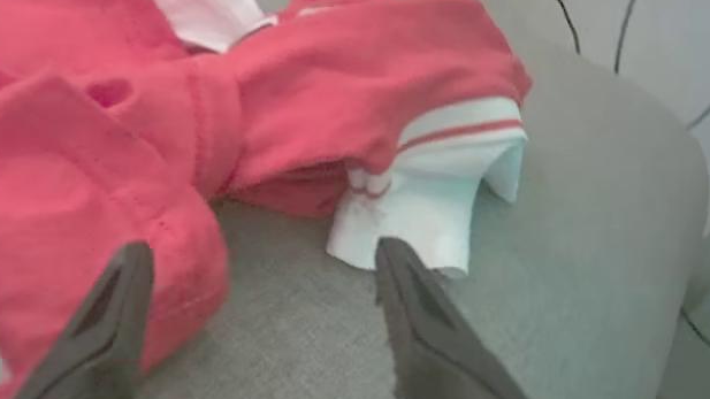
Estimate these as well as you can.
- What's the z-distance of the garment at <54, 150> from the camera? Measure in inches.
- 5.3in
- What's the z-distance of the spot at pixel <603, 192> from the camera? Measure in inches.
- 14.4in
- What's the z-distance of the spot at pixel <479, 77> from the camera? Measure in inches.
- 9.1in
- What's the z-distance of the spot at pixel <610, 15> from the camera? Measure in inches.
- 32.6in
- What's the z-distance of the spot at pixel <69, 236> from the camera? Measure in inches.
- 5.1in
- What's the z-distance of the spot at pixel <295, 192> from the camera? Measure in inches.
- 8.8in
